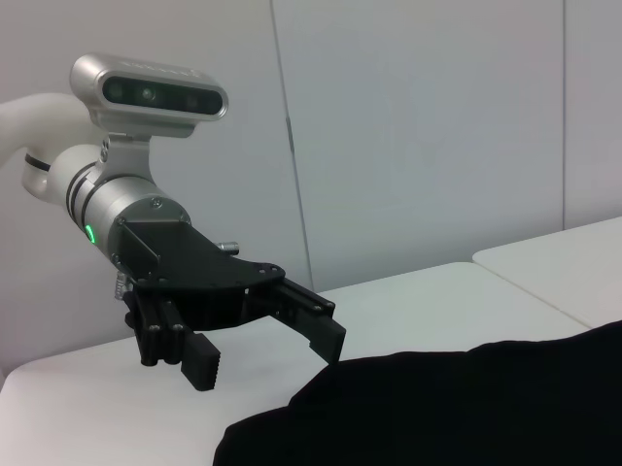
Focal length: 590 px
Given the surface at (579, 380) and the surface at (570, 105), the farther one from the lens is the surface at (570, 105).
The shirt at pixel (466, 409) is at a depth of 19in.
The distance from the shirt at pixel (466, 409) to the surface at (570, 390) is 4in.
